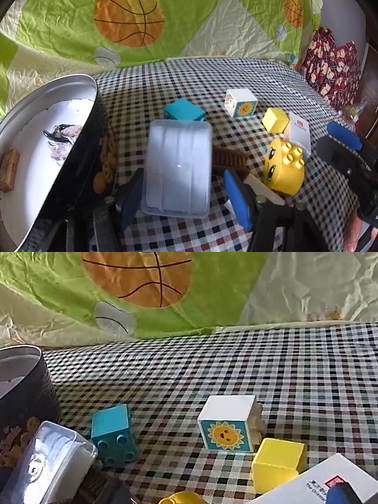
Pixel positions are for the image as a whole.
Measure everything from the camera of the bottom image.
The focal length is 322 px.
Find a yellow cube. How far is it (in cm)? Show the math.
Position in the image: (278, 459)
Edge pixels: (251, 466), (305, 466)
Apparent size = 305 - 251 = 54 px
Actual size: about 3.3 cm
Depth = focal length * actual size / apparent size = 322 * 3.3 / 54 = 19.7 cm
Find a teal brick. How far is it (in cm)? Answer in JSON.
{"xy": [115, 430], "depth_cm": 23.2}
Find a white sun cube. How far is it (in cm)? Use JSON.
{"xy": [228, 428], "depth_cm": 23.0}
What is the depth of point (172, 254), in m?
0.385
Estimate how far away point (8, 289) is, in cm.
43.9
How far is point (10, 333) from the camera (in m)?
0.483
